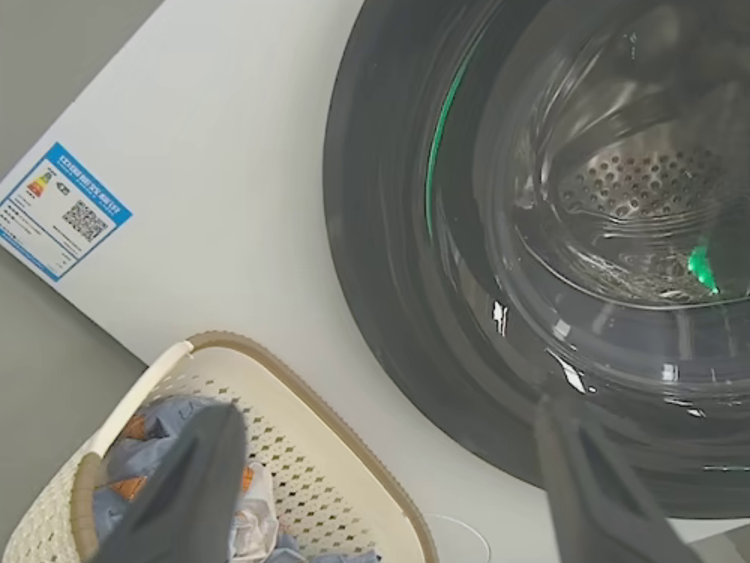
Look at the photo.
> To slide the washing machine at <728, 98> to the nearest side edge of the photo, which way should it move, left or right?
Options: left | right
right
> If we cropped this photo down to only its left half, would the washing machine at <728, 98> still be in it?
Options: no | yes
no
